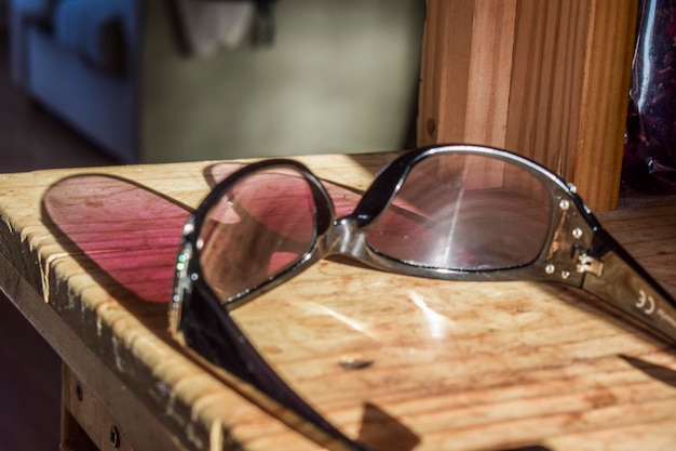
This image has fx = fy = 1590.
- How far away does the sunglass nose bridge sit from the point where this was shot?
- About 50.5 cm
- How far away does the tinted lens at pixel <464, 214> sit from the point where this was shot?
- About 52.7 cm
- How far away does the spot at pixel <27, 278> sit from the point where this was shot?
- About 52.1 cm
- How far away does the spot at pixel <653, 199> sit from the point where this was shot?
- About 60.9 cm
- How far away does the spot at pixel <647, 182> sit from the point where this was shot?
- About 61.7 cm
